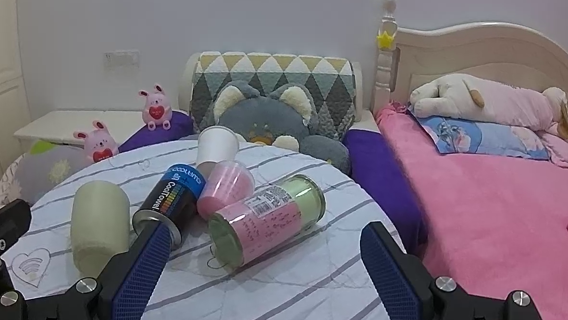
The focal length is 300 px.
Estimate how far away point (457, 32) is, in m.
1.035
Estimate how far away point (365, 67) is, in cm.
122.3
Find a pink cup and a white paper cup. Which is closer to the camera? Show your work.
Pink cup: pixel (230, 184), depth ≈ 37.2 cm
White paper cup: pixel (216, 145), depth ≈ 46.8 cm
Depths: 37.2 < 46.8
Answer: pink cup
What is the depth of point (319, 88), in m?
1.118
